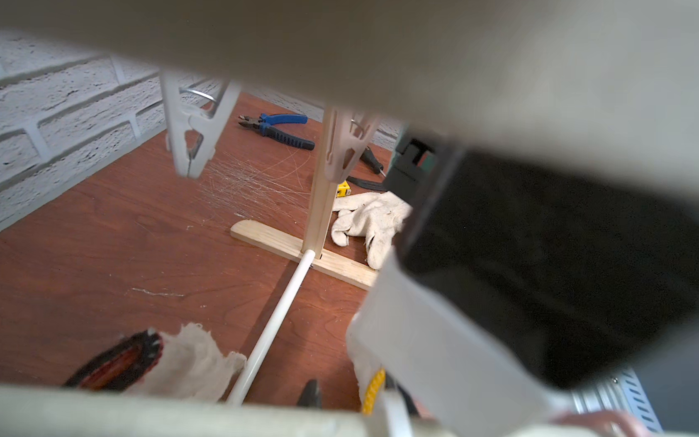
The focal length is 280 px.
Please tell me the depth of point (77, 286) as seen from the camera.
29.6 centimeters
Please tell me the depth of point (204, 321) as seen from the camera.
30.3 centimeters
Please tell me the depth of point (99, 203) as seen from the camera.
36.9 centimeters
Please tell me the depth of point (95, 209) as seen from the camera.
36.3 centimeters
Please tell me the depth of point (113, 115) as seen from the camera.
44.1 centimeters
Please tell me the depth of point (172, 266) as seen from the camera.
33.6 centimeters
